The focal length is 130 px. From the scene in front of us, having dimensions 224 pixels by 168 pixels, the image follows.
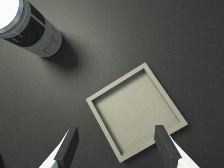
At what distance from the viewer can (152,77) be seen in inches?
9.07

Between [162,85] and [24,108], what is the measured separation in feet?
0.965

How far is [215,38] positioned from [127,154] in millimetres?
263

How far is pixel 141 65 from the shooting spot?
0.236m

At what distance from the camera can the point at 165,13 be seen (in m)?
0.258

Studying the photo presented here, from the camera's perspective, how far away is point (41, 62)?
0.289 meters

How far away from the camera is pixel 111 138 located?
0.747 ft

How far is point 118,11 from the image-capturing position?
0.903 feet

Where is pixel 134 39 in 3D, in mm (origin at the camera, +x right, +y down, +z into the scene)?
(46, -90, 261)

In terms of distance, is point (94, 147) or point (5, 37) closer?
point (5, 37)

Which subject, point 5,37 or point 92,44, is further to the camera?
point 92,44

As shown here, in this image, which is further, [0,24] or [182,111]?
[182,111]

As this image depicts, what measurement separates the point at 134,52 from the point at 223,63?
158 mm

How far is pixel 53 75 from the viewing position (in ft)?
0.920

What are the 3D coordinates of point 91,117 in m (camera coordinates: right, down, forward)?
(-0.040, 0.067, 0.254)

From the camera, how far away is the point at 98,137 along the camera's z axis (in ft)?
0.811

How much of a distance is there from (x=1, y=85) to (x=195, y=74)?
1.367ft
